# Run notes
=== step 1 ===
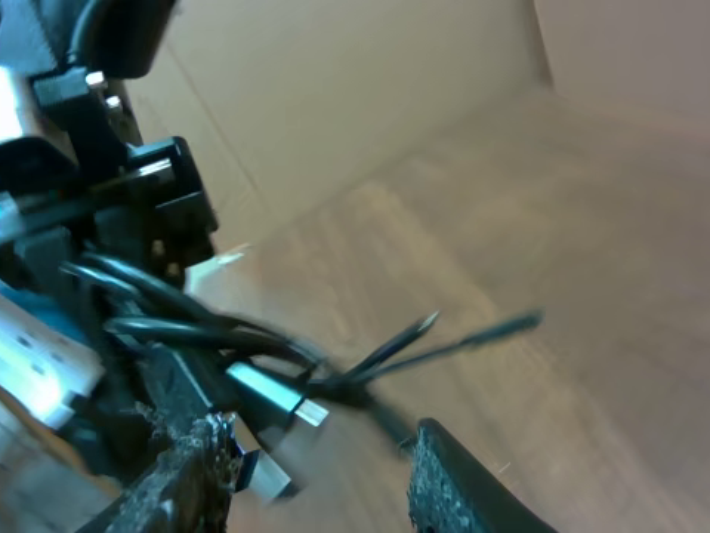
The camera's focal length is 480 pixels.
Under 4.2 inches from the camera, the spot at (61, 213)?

No.

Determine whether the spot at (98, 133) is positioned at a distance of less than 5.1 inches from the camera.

No.

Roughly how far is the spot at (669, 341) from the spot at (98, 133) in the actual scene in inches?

17.1 inches.

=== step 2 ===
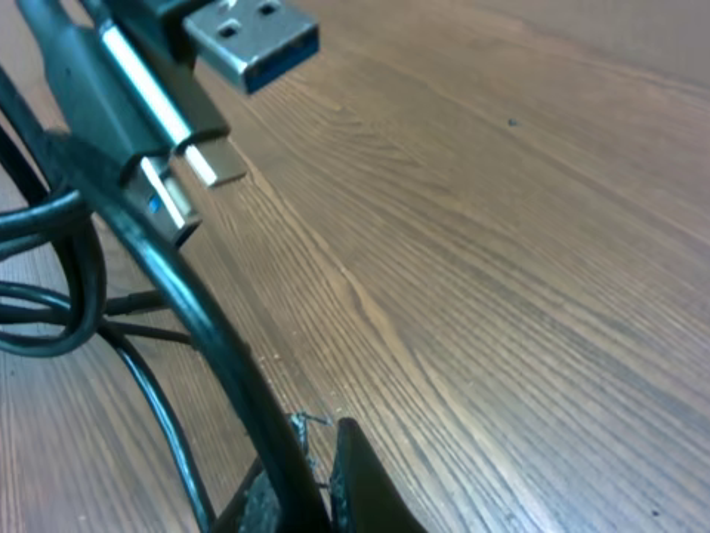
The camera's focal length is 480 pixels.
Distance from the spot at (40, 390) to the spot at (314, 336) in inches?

8.9 inches.

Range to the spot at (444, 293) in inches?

14.4 inches.

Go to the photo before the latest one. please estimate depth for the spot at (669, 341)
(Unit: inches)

15.8 inches.

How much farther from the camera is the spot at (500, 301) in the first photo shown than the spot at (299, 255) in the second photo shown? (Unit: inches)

4.5 inches.

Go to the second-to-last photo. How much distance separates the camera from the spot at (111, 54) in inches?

8.5 inches.

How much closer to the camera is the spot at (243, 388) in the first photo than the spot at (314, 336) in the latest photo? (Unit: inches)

7.8 inches.

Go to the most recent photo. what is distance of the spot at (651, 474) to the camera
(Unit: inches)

10.6 inches.

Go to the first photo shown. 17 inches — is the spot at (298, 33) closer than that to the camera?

No.

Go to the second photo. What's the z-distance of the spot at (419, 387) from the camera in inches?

12.7 inches.

